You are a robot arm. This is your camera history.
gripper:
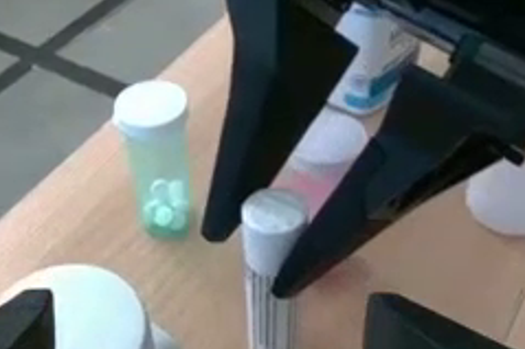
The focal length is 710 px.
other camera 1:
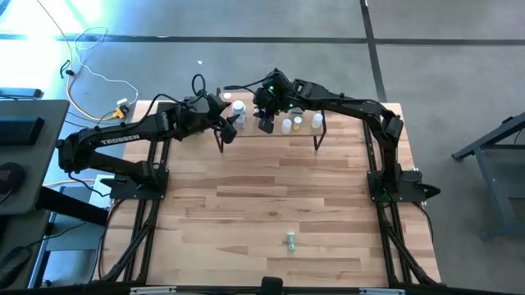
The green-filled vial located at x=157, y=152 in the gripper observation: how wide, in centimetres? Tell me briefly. Roughly 2.3 cm.
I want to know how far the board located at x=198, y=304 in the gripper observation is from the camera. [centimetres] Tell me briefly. About 26.5 cm.
